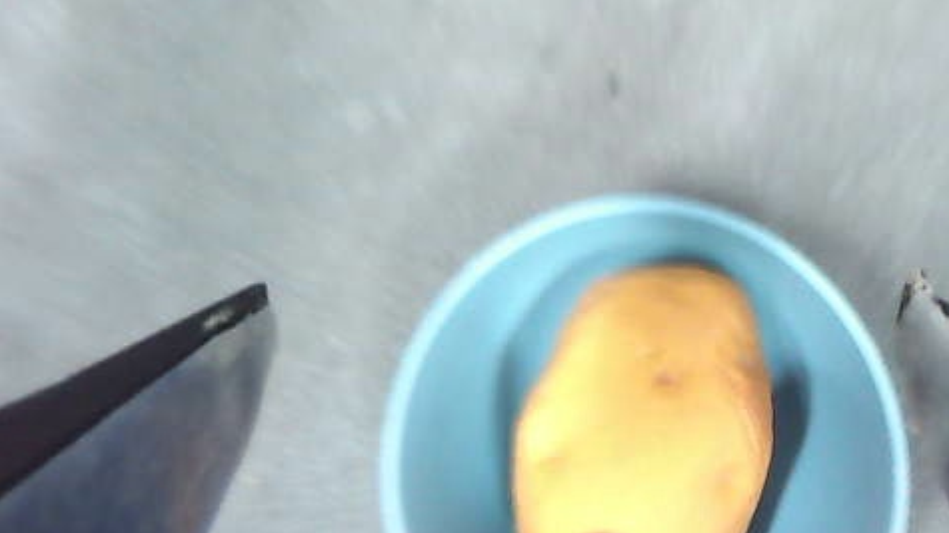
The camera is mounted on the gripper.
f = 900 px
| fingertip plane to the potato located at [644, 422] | 0.06 meters |
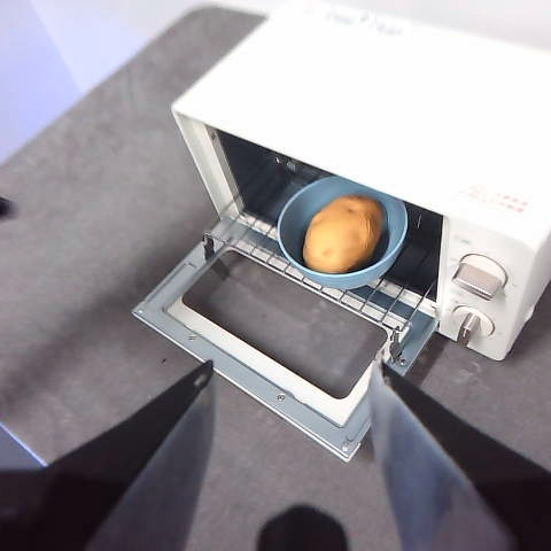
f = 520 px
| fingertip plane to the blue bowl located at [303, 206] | 0.38 meters |
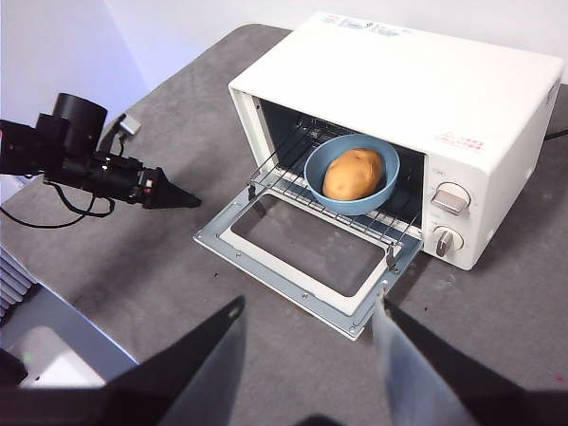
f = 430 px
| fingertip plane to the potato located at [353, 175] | 0.39 meters |
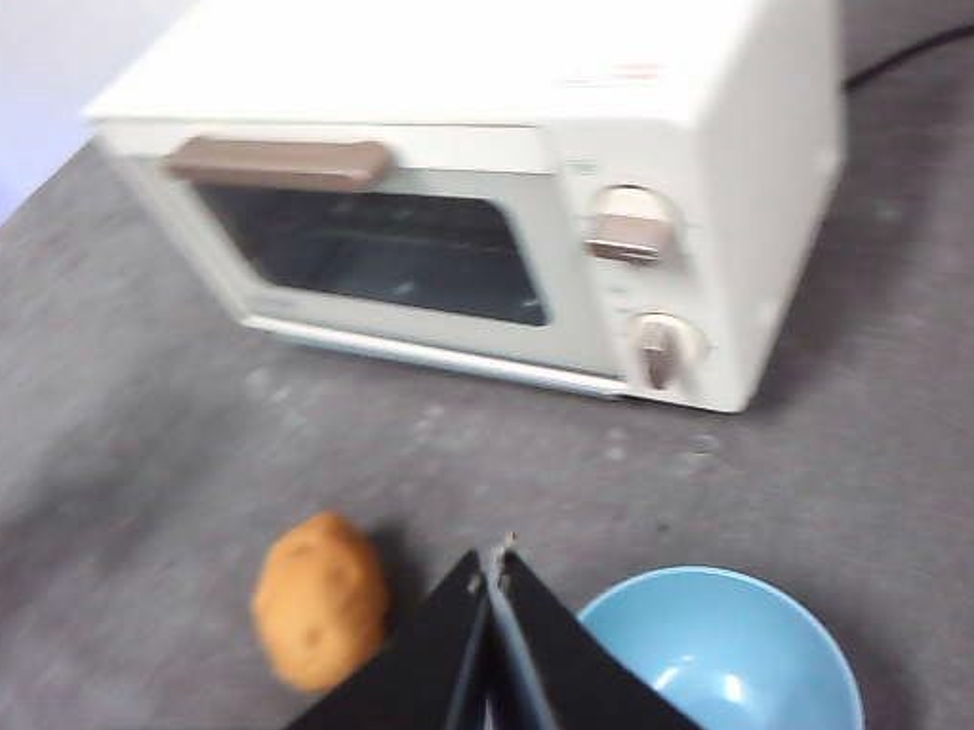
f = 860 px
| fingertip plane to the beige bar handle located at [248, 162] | 0.31 meters |
